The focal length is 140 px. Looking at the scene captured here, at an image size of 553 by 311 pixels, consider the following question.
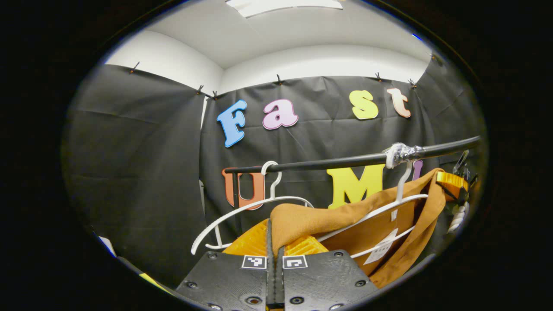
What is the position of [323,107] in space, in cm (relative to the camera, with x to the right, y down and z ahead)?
(24.4, -32.1, 70.1)

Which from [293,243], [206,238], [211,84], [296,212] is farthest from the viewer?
[211,84]

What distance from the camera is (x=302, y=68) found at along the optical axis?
114.5 cm

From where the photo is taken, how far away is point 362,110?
2.095 feet

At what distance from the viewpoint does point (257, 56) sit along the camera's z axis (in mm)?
1379

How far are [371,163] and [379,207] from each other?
0.212ft

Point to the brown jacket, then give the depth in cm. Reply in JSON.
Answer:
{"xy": [368, 223], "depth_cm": 12.5}

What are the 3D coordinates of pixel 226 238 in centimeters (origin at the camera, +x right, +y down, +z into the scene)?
(-35.5, 60.9, 73.6)

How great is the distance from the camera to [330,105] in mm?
691

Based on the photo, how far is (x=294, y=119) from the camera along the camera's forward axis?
71.9 cm

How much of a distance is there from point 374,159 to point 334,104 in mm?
667

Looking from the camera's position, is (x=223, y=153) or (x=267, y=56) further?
(x=267, y=56)

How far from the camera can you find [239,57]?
4.463ft

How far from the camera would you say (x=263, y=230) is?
0.114m

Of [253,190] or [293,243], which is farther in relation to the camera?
[253,190]

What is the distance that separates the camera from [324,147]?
26.25 inches

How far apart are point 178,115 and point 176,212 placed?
2.096ft

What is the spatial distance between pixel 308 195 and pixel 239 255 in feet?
2.055
